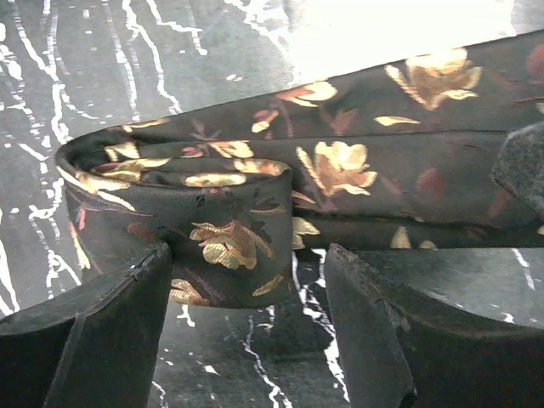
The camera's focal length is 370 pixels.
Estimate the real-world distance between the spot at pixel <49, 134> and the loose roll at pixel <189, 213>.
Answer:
125 mm
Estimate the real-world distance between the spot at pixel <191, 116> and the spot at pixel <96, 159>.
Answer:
46 mm
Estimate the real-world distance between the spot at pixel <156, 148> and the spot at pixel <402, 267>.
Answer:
121 mm
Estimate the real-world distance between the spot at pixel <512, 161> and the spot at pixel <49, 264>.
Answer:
237 mm
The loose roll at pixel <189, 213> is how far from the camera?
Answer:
126 mm
